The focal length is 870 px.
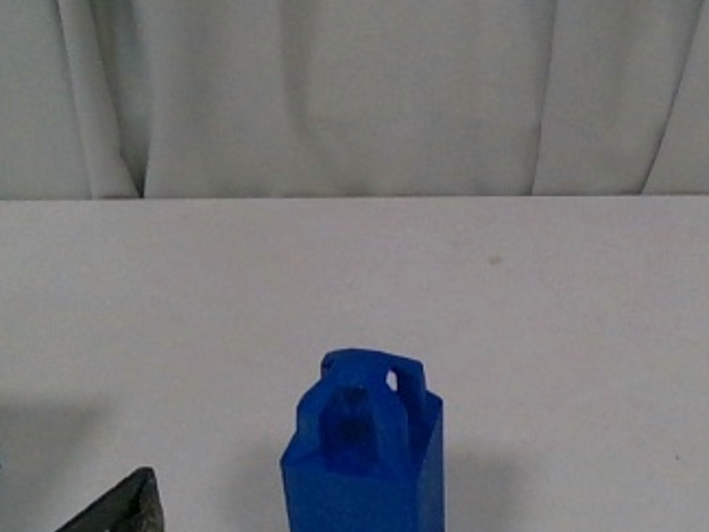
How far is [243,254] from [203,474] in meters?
0.199

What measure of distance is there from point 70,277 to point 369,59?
0.741 ft

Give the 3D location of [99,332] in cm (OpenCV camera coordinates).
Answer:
(-13.7, 3.6, 48.2)

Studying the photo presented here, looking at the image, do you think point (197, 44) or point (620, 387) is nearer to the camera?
point (620, 387)

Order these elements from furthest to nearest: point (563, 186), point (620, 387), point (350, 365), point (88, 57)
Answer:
1. point (563, 186)
2. point (88, 57)
3. point (620, 387)
4. point (350, 365)

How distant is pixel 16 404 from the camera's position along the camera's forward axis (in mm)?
429

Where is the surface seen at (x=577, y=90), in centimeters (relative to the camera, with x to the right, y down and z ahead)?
(13.9, -11.0, 53.7)

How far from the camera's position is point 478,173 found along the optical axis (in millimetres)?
591

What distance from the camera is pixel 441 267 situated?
52.1 cm

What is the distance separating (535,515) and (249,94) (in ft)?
1.120

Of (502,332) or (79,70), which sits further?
(79,70)

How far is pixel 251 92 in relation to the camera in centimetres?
56.9

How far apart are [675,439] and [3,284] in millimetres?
391

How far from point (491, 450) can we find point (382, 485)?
117 mm

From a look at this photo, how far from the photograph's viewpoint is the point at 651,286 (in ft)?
1.593

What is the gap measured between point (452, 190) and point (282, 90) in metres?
0.134

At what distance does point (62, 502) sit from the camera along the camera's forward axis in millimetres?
367

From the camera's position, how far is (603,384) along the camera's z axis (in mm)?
411

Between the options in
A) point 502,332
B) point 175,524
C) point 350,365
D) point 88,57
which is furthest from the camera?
point 88,57

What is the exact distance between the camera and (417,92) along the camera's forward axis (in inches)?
22.03

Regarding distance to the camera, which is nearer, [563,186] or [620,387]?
[620,387]

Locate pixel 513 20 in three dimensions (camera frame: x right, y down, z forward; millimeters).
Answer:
(96, -147, 520)

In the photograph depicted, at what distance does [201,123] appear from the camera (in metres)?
0.588
